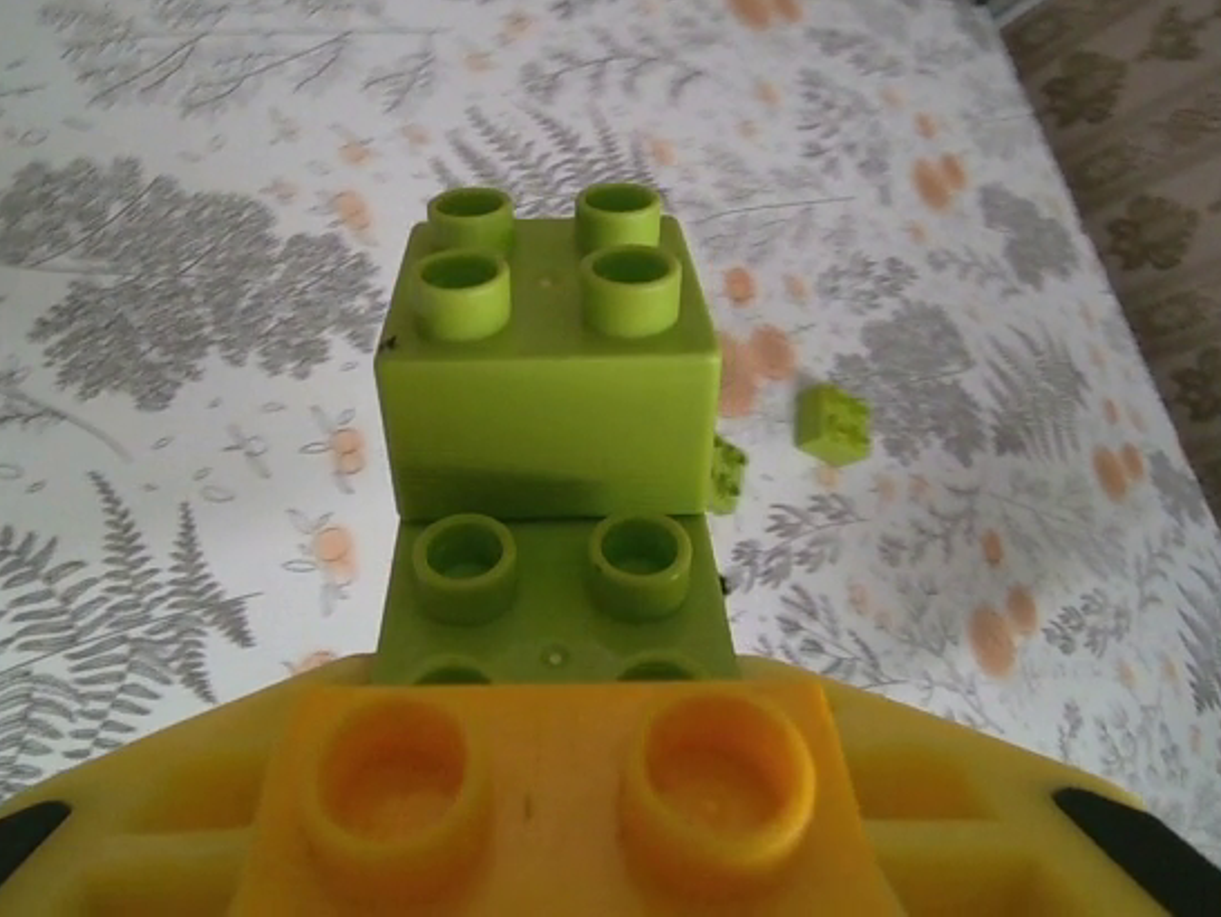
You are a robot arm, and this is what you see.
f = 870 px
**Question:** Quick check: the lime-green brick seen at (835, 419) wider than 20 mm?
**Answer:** yes

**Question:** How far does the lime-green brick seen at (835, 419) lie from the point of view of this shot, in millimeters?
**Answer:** 429 mm

